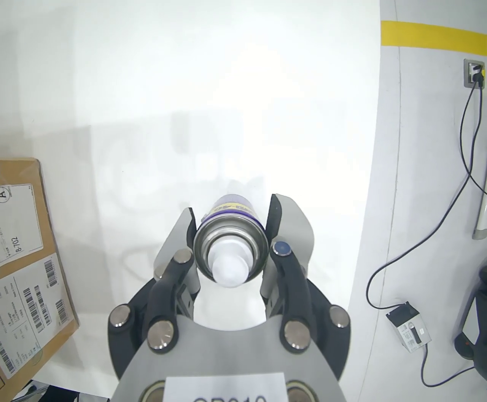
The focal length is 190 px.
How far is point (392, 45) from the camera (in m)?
0.660
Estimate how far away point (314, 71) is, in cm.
16.6
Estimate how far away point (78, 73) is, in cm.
17.1
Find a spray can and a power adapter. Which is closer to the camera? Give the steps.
Spray can: pixel (229, 243), depth ≈ 8.3 cm
Power adapter: pixel (409, 331), depth ≈ 79.2 cm
Depths: 8.3 < 79.2
Closer to the camera: spray can
